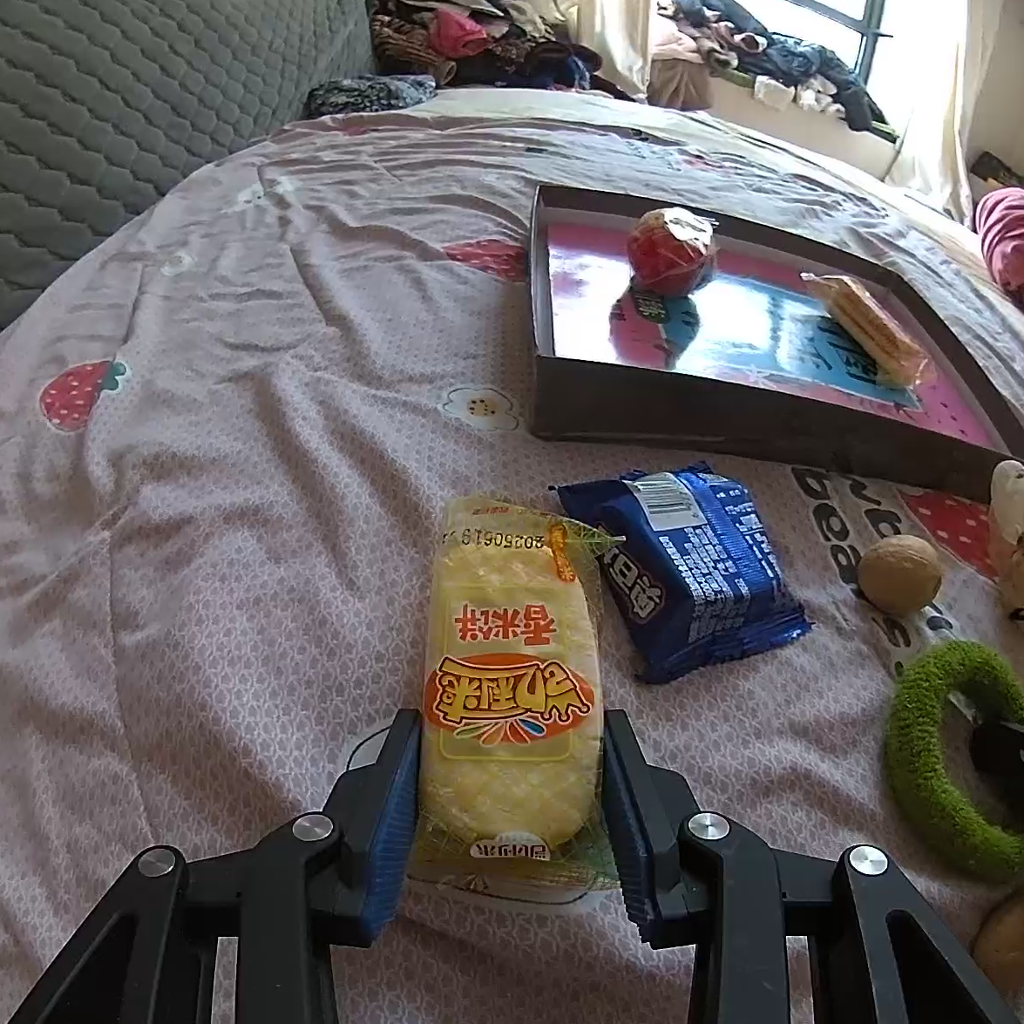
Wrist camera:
If the yellow snack pack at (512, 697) had been mistakenly moved to exactly where the blue snack packet at (696, 583) is, which way would it need to go back in the image, right or left?
left
Is the yellow snack pack the wrong answer to 'which is more to the right in this image, the yellow snack pack or the blue snack packet at (696, 583)?'
yes
